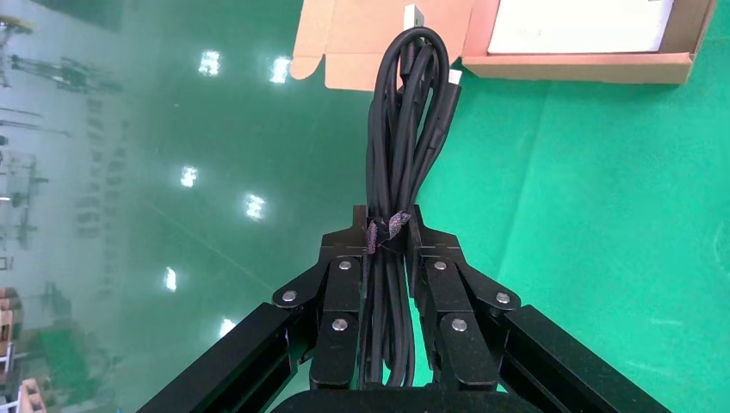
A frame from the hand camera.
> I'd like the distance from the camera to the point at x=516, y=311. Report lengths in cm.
Roughly 10.3 cm from the viewpoint.
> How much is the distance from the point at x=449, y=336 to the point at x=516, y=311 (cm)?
2.5 cm or so.
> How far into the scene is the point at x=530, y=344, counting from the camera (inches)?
Looks like 3.7 in.
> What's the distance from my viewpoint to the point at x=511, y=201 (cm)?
The camera is 28.5 cm from the point at x=511, y=201.
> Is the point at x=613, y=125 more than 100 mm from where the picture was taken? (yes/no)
yes
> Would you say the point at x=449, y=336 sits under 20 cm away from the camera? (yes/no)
yes
